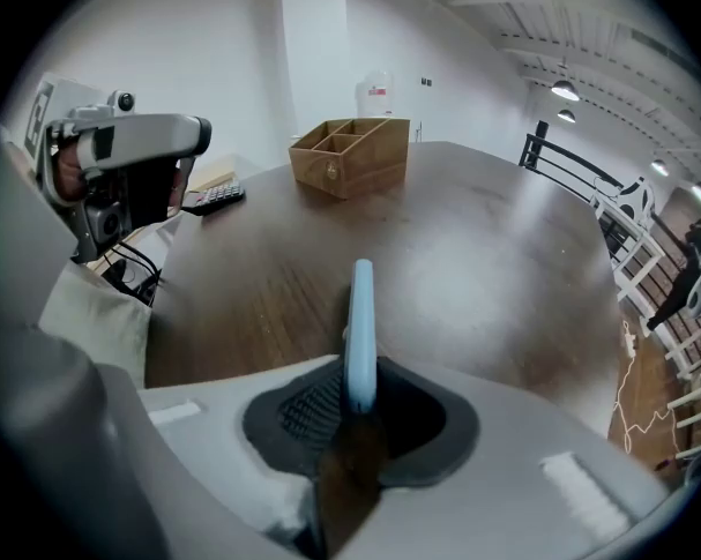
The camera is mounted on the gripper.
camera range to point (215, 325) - 143 mm
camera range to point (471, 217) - 212 mm
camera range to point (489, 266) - 155 mm
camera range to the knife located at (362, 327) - 105 mm
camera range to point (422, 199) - 251 mm
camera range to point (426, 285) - 150 mm
